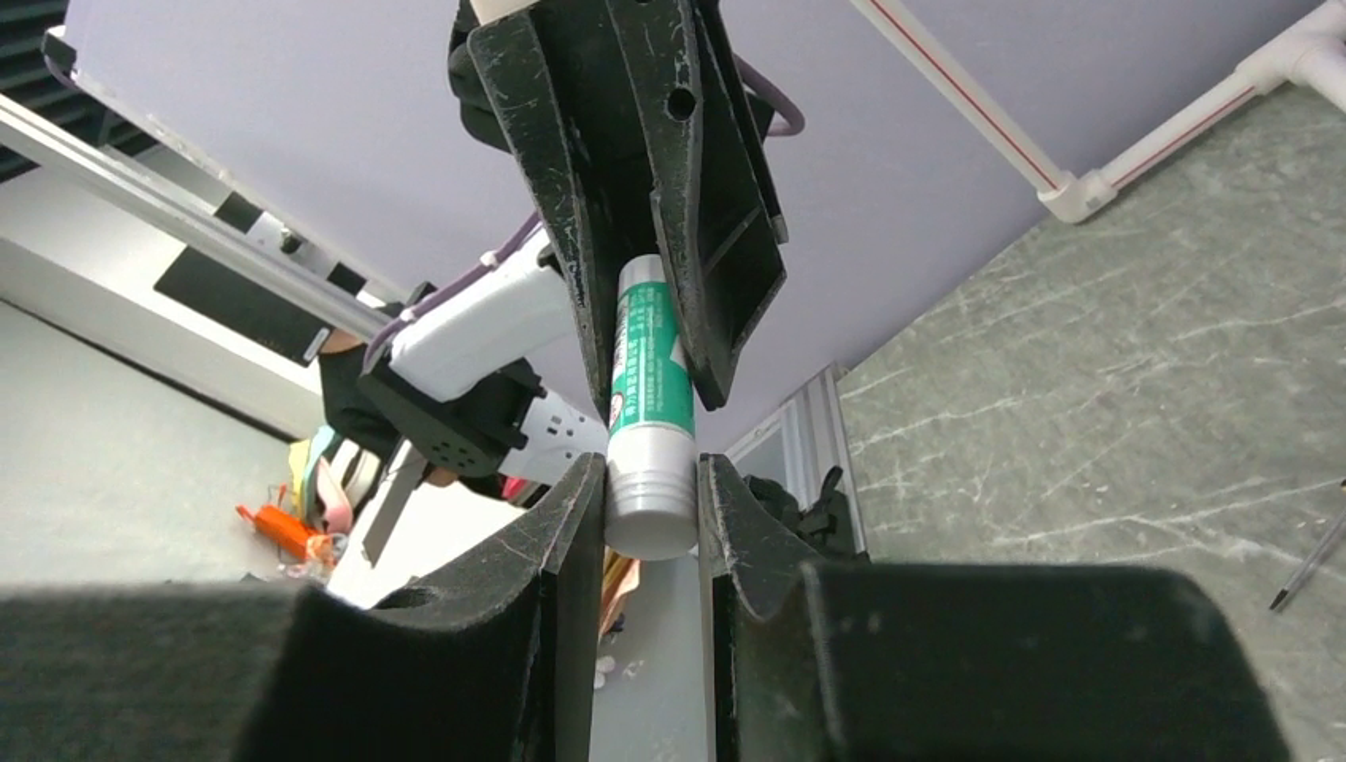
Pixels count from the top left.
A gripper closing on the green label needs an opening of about 0.7 inches.
